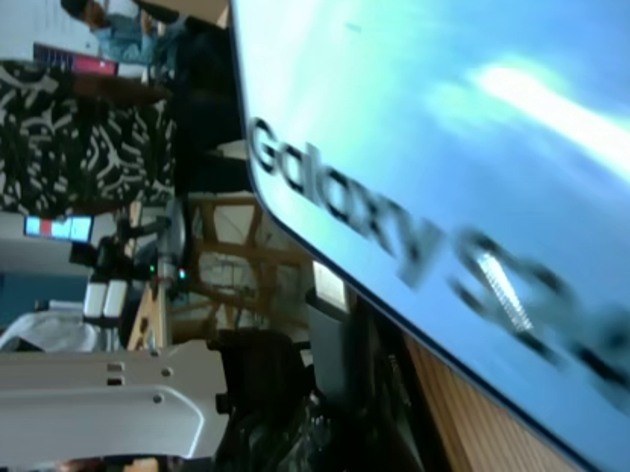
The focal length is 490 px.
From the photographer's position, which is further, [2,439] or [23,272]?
[23,272]

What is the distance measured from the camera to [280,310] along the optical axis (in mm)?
2448

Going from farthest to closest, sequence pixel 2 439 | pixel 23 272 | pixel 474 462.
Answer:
pixel 23 272, pixel 474 462, pixel 2 439

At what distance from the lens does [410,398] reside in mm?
401

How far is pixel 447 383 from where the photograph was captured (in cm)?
37.9

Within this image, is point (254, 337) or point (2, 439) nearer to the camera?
point (2, 439)

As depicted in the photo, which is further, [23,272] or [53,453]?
[23,272]

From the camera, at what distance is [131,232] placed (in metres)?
1.84

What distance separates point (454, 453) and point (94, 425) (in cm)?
25.0

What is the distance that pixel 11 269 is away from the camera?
3.54m

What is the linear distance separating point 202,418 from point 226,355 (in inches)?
1.84

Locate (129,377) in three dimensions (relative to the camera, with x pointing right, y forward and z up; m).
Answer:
(-0.112, 0.309, -0.086)

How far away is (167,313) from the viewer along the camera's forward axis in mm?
1790

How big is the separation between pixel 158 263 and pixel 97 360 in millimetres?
1646

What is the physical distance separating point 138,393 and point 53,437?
0.163 ft

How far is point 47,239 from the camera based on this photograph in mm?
3513

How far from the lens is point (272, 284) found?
251.6 cm

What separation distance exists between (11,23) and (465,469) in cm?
360.6

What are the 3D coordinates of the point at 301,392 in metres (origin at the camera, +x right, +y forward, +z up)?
(-0.009, 0.341, -0.108)

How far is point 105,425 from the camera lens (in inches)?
11.76

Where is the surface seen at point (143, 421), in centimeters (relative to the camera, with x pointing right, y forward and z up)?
(-10.3, 30.6, -11.3)

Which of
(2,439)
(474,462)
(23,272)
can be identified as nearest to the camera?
(2,439)

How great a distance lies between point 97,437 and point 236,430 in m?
0.08
